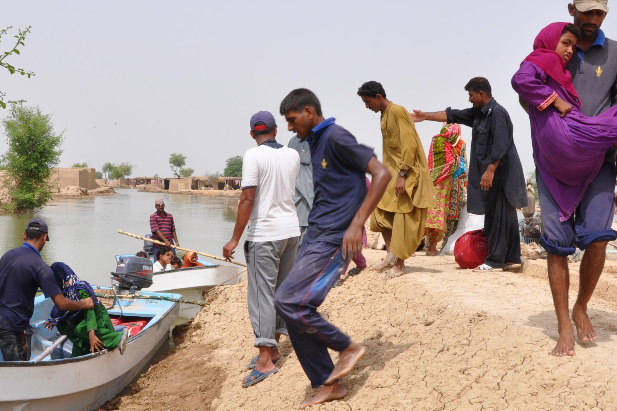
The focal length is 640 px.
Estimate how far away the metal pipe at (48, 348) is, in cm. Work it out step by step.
Edge pixels: (34, 362), (66, 335)
Actual size ≈ 37.7 cm
Size in pixels = √((66 - 34)² + (362 - 335)²) = 42 px
Depth = focal length × actual size / size in pixels = 640 × 37.7 / 42 = 574.5 cm
